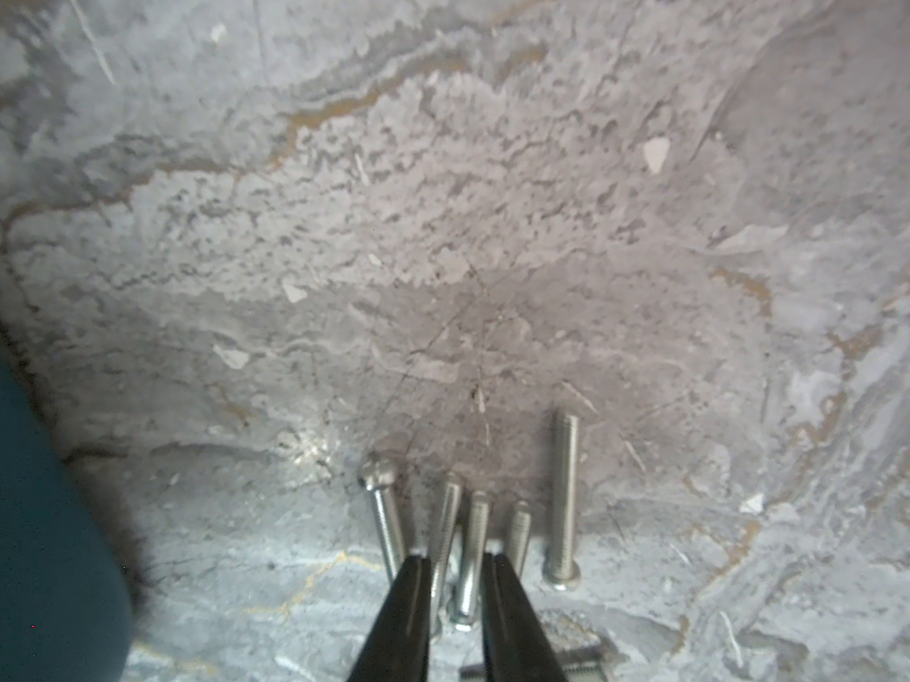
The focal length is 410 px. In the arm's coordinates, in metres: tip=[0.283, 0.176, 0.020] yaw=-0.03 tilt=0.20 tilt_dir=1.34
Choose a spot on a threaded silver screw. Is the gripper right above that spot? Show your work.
Threaded silver screw: at (465, 605)
Spot straight below the gripper: (462, 546)
Error right in the picture ≈ 0.002 m
Error up in the picture ≈ -0.017 m
Picture right, in the arm's axes = (cos(yaw), sin(yaw)) = (cos(-0.03), sin(-0.03)) = (1.000, -0.030)
Picture up, in the arm's axes = (-sin(yaw), cos(yaw)) = (0.030, 1.000)
Move = error right * picture right + error up * picture up = 0.002 * (1.000, -0.030) + (-0.017) * (0.030, 1.000) = (0.001, -0.017) m
New position = tip + move = (0.283, 0.176) + (0.001, -0.017) = (0.284, 0.159) m
Length of the move = sqrt(0.001^2 + (-0.017)^2) = 0.017 m
Lined up (within 0.02 m)? 0.017 < 0.02, so yes
